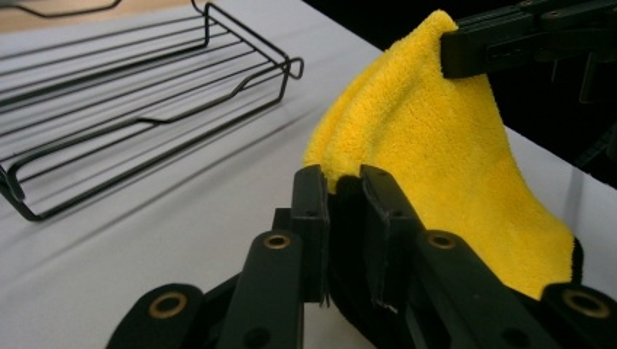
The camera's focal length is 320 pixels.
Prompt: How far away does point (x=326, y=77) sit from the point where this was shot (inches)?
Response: Close to 13.2 inches.

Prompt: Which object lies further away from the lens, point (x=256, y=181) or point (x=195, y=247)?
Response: It's point (x=256, y=181).

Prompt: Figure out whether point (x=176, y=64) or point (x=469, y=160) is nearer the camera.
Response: Closer: point (x=469, y=160)

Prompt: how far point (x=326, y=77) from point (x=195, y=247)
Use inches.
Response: Approximately 8.9 inches.

